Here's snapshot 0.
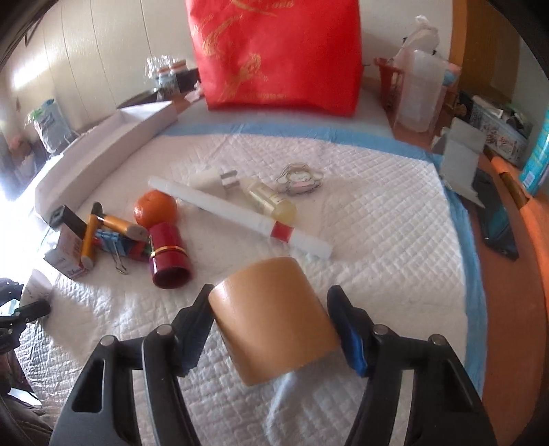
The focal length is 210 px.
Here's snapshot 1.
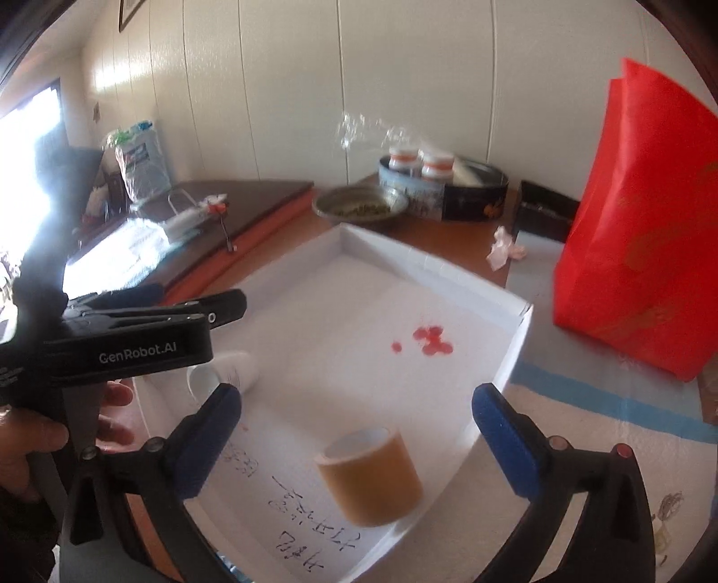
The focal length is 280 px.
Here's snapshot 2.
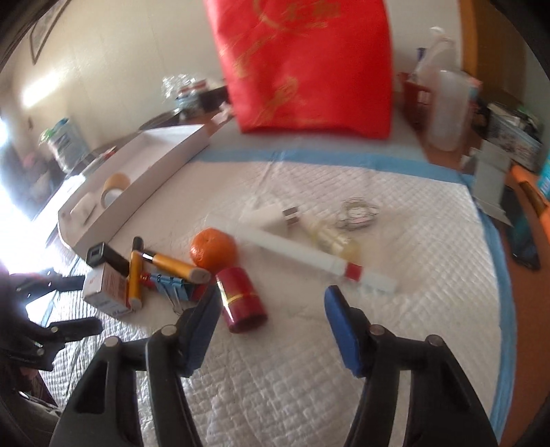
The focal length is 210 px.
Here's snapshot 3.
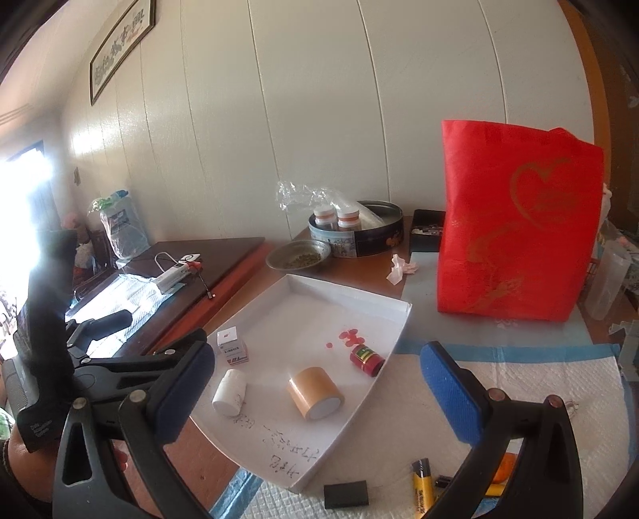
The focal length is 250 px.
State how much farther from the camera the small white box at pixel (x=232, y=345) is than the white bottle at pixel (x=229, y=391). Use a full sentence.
Behind the white bottle at pixel (x=229, y=391), at a greater camera distance, sits the small white box at pixel (x=232, y=345), by 6.4 cm.
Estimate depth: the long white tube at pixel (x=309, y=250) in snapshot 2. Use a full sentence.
From where the picture was taken, the long white tube at pixel (x=309, y=250) in snapshot 2 is about 15.4 cm away.
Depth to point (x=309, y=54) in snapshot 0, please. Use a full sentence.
From where the picture was taken, point (x=309, y=54) in snapshot 0 is about 20.5 cm away.
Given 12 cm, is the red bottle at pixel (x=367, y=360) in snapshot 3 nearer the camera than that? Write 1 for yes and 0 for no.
0
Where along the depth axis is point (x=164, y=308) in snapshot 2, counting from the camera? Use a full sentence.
The distance between the lens and point (x=164, y=308) in snapshot 2 is 16.3 cm.
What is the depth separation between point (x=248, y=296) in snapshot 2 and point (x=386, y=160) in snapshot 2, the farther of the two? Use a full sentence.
Point (x=386, y=160) in snapshot 2 is more remote from the camera than point (x=248, y=296) in snapshot 2 by 10.7 cm.
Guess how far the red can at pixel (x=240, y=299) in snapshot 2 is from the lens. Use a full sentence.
The red can at pixel (x=240, y=299) in snapshot 2 is at a depth of 13.8 cm.
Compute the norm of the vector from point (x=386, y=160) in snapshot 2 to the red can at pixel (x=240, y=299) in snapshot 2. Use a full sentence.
From point (x=386, y=160) in snapshot 2 to the red can at pixel (x=240, y=299) in snapshot 2 it is 25.3 cm.
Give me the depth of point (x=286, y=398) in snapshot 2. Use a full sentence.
Seen from the camera, point (x=286, y=398) in snapshot 2 lies at a depth of 10.7 cm.
